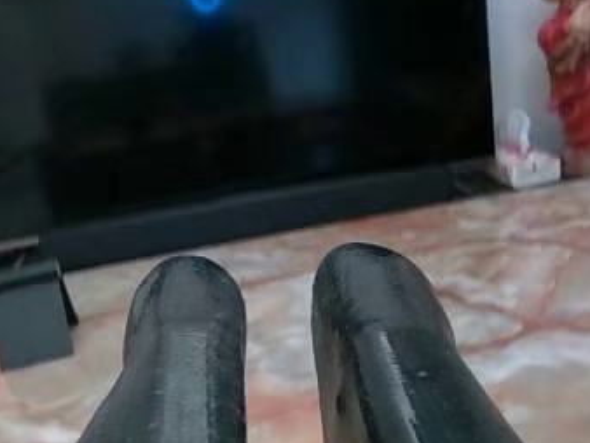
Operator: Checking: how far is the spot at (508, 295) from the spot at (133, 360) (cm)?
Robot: 54.0 cm
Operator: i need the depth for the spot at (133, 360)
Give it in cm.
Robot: 7.9 cm
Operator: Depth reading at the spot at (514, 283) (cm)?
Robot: 60.5 cm
